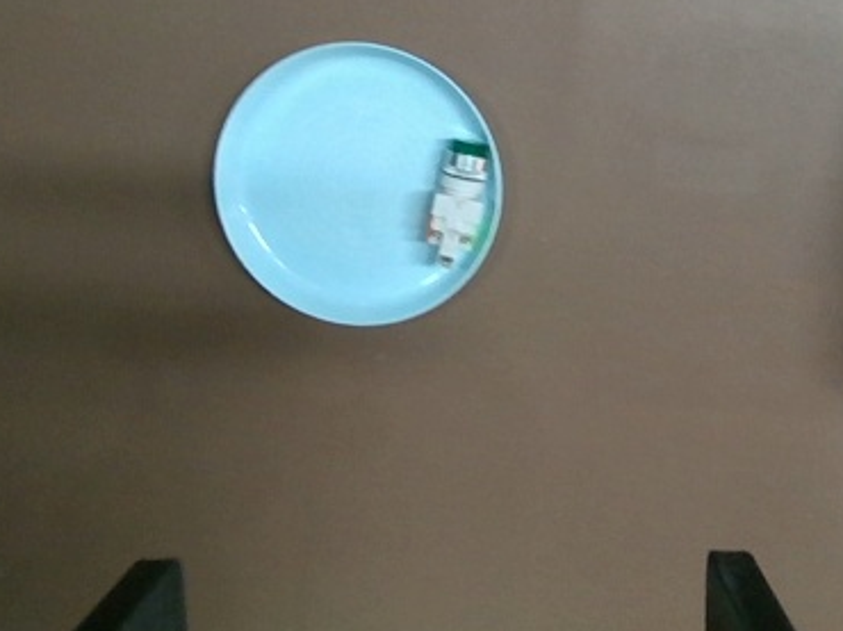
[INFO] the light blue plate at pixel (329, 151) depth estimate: 22.8in
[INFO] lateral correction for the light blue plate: left
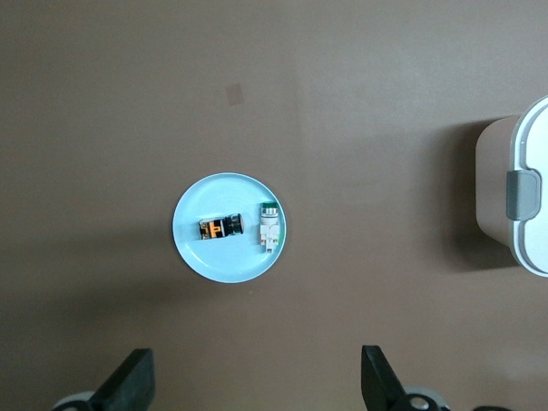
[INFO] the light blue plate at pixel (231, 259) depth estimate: 23.7in
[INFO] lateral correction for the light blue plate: left
